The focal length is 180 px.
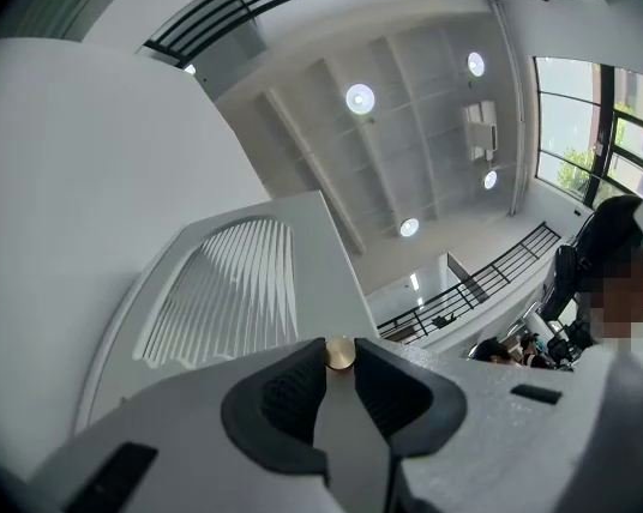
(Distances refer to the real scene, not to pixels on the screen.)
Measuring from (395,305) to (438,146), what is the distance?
17.123 feet

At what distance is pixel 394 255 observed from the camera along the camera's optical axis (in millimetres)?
5608

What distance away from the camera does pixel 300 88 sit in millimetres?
2983

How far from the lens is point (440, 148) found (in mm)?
3795

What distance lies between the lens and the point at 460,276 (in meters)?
4.557

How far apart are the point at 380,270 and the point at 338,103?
15.822 feet

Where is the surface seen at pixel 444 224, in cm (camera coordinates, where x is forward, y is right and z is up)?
(517.2, 407.0, 105.0)

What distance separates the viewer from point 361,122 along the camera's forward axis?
345.2cm

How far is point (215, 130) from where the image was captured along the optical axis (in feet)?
4.111

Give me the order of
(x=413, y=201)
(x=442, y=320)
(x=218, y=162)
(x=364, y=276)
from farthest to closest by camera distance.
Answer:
1. (x=364, y=276)
2. (x=413, y=201)
3. (x=442, y=320)
4. (x=218, y=162)

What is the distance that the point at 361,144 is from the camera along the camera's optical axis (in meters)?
3.827

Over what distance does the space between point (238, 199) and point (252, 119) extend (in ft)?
11.694

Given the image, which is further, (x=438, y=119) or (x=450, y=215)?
(x=450, y=215)

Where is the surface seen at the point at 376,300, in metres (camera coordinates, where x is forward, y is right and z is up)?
(5.876, 1.839, -1.503)

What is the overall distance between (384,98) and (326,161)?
6.566 ft

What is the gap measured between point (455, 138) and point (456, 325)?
4.866m

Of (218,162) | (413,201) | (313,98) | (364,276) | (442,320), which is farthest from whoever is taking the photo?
(364,276)

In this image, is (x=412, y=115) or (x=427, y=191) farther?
(x=427, y=191)

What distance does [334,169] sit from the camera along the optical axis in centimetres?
420.1

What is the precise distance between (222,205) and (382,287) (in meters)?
5.479

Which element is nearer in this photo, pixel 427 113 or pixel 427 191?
pixel 427 113

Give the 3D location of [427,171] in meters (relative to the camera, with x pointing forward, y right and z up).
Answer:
(4.241, 2.927, 2.367)

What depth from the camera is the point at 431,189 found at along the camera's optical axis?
4587mm
